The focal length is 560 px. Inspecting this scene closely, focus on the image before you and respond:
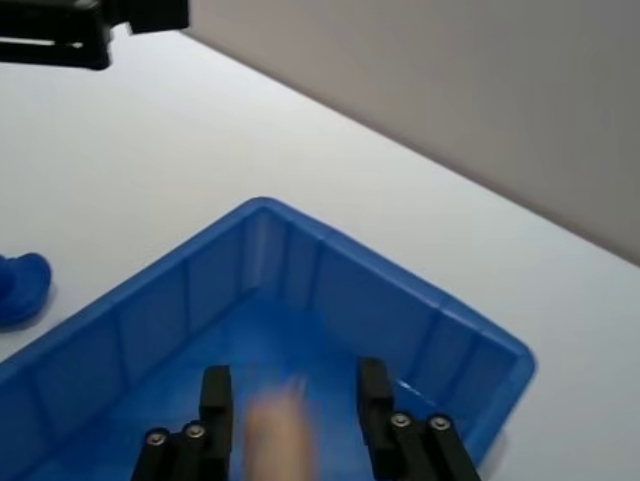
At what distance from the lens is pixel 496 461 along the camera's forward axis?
31.3 cm

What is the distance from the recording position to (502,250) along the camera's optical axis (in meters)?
0.450

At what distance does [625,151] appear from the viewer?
0.436 metres

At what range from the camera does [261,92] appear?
1.904ft

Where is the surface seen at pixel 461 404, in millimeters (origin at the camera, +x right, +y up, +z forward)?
(77, -90, 309)

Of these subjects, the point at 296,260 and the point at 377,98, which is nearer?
the point at 296,260

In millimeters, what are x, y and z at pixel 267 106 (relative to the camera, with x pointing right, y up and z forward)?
(-54, 136, 560)

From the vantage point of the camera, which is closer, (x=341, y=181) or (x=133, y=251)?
(x=133, y=251)

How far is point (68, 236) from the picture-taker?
39.5 cm

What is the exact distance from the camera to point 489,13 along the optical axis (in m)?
0.451

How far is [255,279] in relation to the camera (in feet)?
1.200

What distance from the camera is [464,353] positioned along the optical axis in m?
0.294

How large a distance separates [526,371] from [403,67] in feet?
1.104

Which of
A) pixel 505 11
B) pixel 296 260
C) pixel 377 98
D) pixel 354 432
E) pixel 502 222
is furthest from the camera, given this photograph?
pixel 377 98

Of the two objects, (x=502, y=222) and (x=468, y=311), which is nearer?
(x=468, y=311)

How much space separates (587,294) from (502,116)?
16.2 centimetres

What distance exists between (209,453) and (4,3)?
0.124 m

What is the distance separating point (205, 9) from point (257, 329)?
0.444 m

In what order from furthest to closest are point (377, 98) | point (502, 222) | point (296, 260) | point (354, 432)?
point (377, 98) → point (502, 222) → point (296, 260) → point (354, 432)

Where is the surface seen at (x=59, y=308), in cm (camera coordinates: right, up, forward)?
(-16.8, -4.4, 34.7)

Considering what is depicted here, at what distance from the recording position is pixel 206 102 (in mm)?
550

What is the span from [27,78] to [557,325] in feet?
1.724

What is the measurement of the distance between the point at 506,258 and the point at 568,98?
13.3 centimetres
